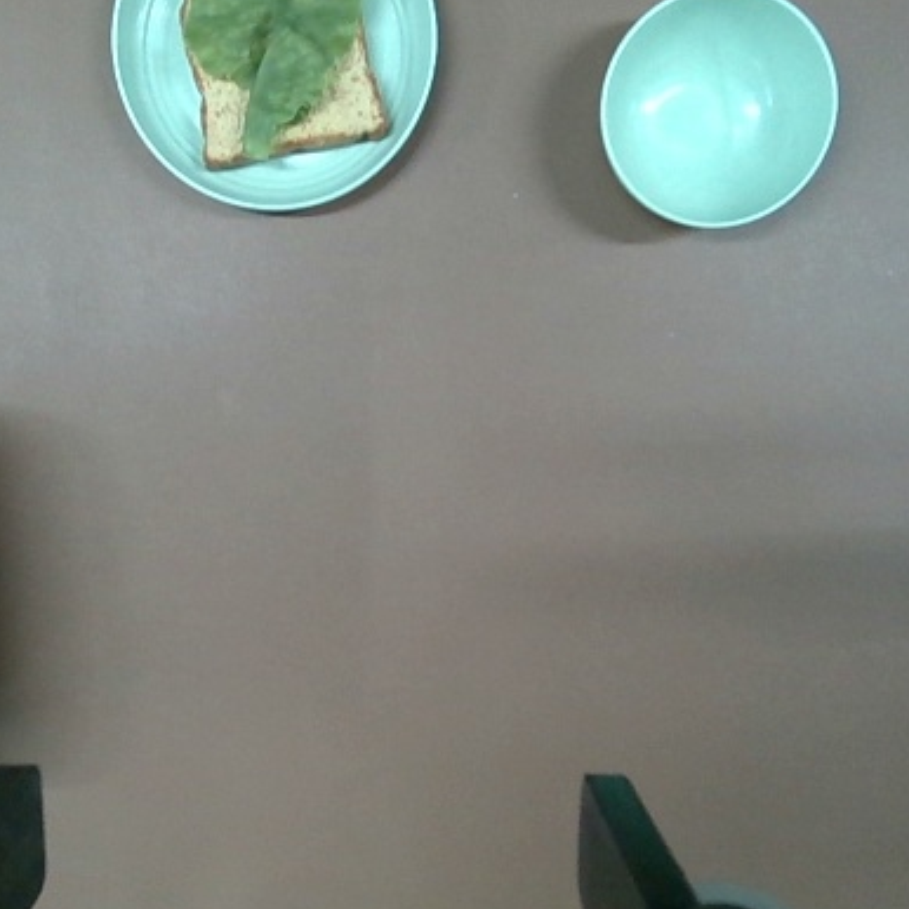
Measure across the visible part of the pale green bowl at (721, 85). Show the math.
True size ≈ 13.4 cm
Edges: (601, 104), (837, 104)
Apparent size = 837 − 601 = 236 px
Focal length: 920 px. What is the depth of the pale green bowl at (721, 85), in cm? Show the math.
Depth = focal length × true size ÷ apparent size = 920 × 13.4 ÷ 236 = 52.2 cm
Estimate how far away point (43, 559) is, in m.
0.634
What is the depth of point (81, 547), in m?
0.632
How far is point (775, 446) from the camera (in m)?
0.605
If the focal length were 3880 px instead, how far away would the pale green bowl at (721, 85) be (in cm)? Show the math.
Depth = focal length × true size ÷ apparent size = 3880 × 13.4 ÷ 236 = 220.3 cm
